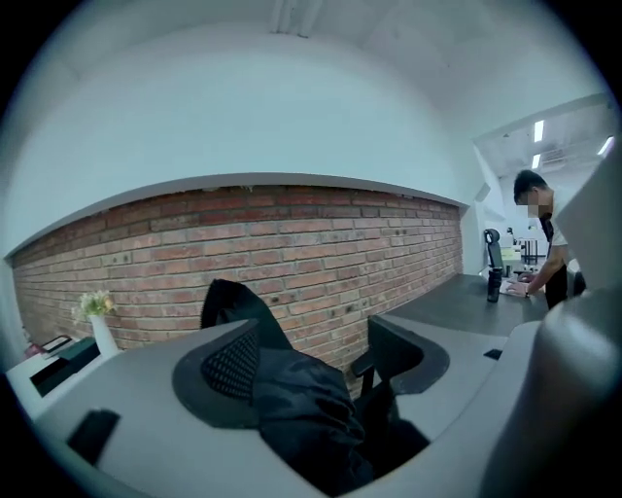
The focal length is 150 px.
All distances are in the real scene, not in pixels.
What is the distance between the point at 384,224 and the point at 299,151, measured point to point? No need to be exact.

57 cm

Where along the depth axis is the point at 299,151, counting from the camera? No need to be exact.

48 cm

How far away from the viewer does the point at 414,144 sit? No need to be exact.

73 cm

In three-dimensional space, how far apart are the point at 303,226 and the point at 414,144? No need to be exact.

94 cm

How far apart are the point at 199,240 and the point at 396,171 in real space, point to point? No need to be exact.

95 cm

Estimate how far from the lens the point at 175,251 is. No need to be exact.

44 cm

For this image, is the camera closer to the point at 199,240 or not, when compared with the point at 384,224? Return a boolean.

true

